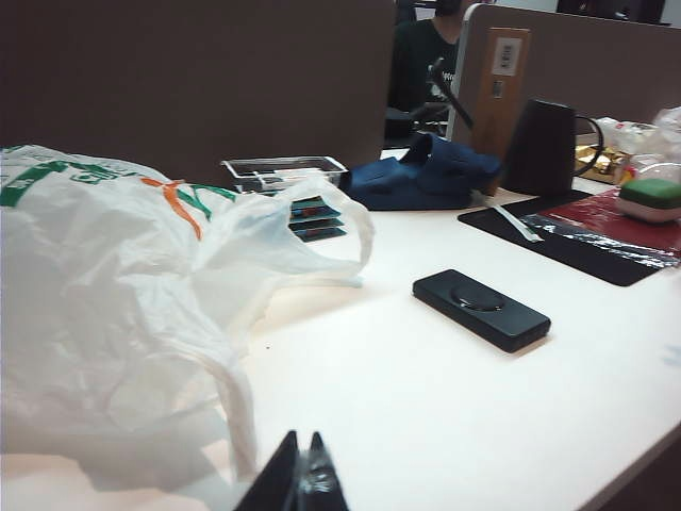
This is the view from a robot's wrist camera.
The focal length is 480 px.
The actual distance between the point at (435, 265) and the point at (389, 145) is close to 740 millimetres.
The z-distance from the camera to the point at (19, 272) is 321 millimetres.
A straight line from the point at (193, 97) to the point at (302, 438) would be 574 millimetres long.
